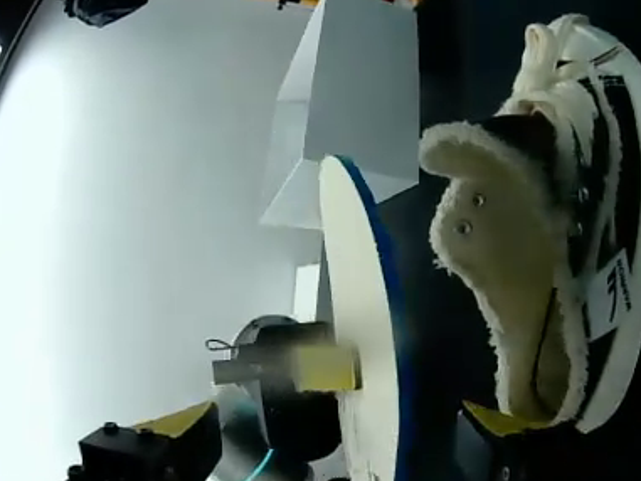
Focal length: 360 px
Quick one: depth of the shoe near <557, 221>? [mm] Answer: 106mm or so.
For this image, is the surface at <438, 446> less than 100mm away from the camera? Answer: no
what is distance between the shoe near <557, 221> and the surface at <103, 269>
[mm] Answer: Roughly 1594mm.
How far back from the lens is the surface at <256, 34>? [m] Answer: It's about 1.65m away.
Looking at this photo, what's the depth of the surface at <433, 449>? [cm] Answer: Roughly 29cm from the viewpoint.
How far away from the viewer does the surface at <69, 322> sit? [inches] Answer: I'd say 49in.
